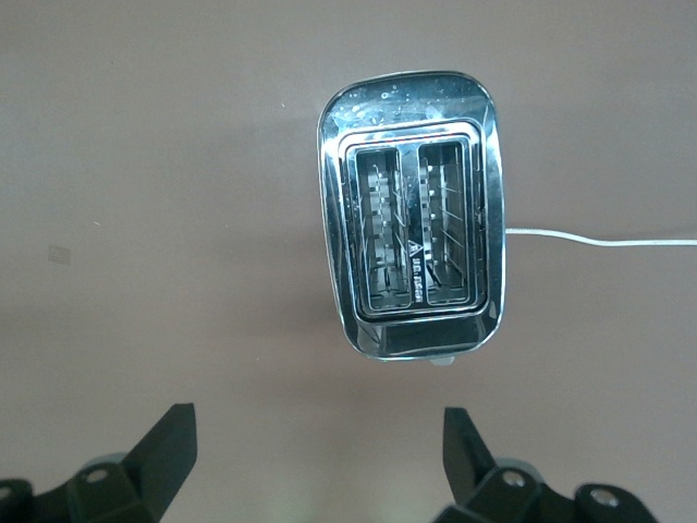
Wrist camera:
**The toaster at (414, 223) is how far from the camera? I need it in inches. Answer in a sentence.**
The camera sees the toaster at (414, 223) at a depth of 14.4 in.

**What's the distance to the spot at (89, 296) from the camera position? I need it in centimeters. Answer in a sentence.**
The distance from the camera to the spot at (89, 296) is 57.7 cm.

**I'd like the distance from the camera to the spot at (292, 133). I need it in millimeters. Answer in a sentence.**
The spot at (292, 133) has a depth from the camera of 525 mm.

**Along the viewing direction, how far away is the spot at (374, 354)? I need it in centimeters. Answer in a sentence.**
In camera coordinates, the spot at (374, 354) has a depth of 38.8 cm.

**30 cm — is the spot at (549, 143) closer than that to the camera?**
No.

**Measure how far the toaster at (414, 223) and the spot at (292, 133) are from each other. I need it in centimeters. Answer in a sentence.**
In the real scene, the toaster at (414, 223) and the spot at (292, 133) are separated by 24.1 cm, point to point.

